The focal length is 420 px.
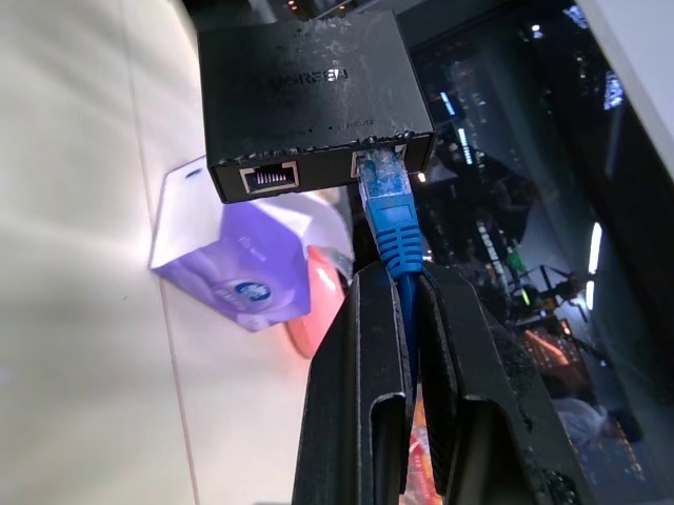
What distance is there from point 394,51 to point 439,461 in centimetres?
10.9

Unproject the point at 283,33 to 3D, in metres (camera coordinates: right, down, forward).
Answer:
(-0.014, -0.066, 0.125)

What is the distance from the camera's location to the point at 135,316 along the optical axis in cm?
26.9

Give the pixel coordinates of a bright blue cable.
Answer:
(390, 205)

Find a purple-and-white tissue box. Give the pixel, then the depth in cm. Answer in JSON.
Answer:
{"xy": [237, 263], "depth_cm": 30.5}

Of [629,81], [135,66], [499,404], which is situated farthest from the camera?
[629,81]

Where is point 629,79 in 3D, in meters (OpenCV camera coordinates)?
(0.706, -0.410, 0.975)

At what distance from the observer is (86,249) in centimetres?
25.5

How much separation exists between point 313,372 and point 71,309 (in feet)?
0.704

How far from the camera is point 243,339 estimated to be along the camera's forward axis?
387 mm

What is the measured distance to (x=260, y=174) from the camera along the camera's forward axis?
0.112 m

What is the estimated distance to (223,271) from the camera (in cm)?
30.7

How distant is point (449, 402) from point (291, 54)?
104 mm

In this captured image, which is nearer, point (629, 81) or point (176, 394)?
point (176, 394)

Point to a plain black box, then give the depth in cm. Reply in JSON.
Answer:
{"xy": [311, 89], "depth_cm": 11.6}

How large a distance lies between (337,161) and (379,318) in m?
0.054

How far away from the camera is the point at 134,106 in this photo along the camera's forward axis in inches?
14.87

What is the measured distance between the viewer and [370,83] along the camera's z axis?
11.7 centimetres

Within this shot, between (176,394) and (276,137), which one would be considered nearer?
(276,137)

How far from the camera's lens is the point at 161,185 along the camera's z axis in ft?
1.197
